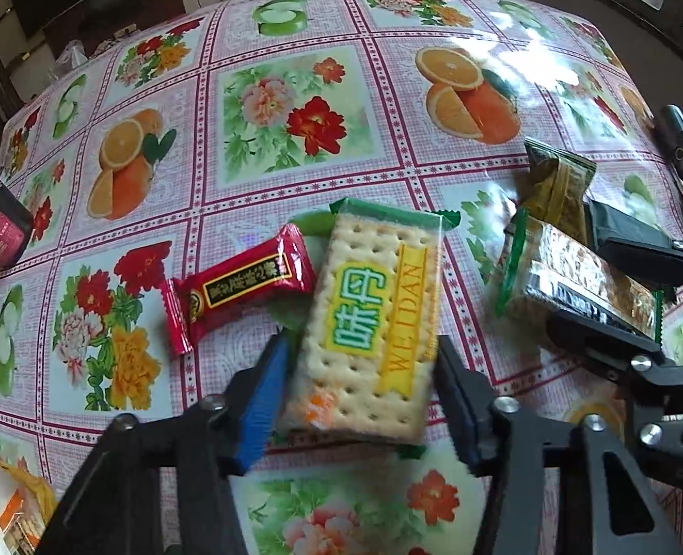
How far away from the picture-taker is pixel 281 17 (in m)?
0.193

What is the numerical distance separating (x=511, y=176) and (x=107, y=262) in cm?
24.2

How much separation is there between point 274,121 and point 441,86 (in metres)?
0.109

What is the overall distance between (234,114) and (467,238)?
158 mm

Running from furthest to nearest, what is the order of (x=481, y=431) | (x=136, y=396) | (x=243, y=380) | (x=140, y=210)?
(x=140, y=210)
(x=136, y=396)
(x=243, y=380)
(x=481, y=431)

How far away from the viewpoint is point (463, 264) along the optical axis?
0.141 metres

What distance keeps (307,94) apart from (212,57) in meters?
0.095

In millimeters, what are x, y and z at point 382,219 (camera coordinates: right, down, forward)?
(17, -24, 129)

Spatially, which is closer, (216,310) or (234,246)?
(216,310)

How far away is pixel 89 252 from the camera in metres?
0.154

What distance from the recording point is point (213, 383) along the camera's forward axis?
0.396ft

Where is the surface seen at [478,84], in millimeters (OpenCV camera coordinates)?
(91, -130, 171)

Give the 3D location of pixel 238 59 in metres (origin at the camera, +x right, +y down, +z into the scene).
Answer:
(-0.078, -0.156, 0.183)

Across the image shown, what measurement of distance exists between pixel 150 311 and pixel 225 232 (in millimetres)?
56

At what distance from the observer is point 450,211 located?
0.153 m

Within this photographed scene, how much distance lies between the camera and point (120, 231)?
0.159 metres

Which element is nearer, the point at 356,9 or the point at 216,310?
the point at 216,310

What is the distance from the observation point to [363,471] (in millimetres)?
104

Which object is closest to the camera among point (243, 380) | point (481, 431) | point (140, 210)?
point (481, 431)

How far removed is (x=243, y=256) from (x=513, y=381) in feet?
0.409

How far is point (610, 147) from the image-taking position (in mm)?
162

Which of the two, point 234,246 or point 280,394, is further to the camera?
point 234,246

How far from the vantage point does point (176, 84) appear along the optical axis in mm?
183
